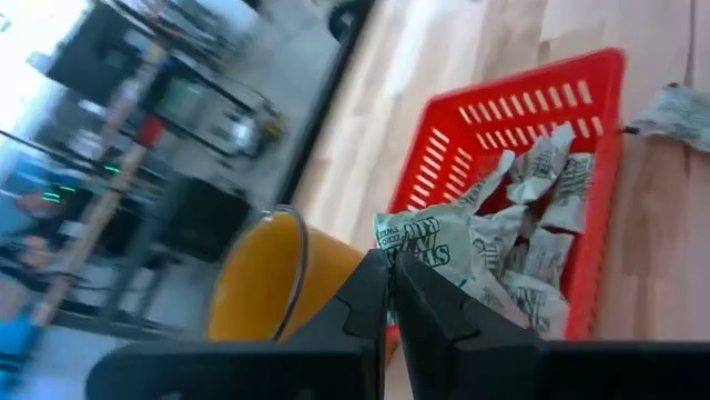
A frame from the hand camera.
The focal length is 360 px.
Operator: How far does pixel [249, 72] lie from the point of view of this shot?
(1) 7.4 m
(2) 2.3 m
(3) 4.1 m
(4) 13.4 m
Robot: (3)
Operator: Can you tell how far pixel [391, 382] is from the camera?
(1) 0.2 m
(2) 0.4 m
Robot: (1)
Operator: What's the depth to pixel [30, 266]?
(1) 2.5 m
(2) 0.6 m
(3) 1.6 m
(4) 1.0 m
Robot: (1)
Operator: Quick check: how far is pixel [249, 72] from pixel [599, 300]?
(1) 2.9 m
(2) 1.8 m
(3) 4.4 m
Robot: (3)
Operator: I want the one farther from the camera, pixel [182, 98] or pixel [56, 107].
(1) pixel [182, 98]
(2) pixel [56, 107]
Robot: (1)
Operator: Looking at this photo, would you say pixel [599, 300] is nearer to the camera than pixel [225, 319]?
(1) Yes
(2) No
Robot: (1)
